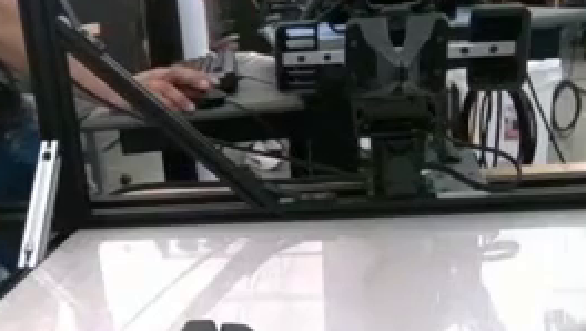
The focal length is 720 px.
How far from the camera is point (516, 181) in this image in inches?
32.43

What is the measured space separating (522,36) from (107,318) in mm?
400

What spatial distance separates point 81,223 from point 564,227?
0.515 metres

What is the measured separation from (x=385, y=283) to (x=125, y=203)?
0.378m

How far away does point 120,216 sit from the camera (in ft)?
2.751

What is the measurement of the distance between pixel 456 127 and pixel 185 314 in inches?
16.02

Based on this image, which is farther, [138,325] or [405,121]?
[405,121]

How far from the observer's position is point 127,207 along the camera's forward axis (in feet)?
2.842

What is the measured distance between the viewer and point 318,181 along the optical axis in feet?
2.839

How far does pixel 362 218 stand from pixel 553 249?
198mm

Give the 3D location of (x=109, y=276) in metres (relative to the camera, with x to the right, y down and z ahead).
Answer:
(-0.183, 0.111, 0.689)

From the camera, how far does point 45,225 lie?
0.738m

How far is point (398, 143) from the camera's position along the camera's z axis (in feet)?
2.556

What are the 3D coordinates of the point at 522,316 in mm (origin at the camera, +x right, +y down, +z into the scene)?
(165, 113, 558)

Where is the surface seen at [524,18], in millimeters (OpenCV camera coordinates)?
(169, -109, 594)

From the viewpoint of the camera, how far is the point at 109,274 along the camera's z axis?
27.37 inches

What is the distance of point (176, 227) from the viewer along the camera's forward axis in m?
0.818

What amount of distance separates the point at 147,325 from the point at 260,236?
21.8cm

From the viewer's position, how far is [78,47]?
759 millimetres
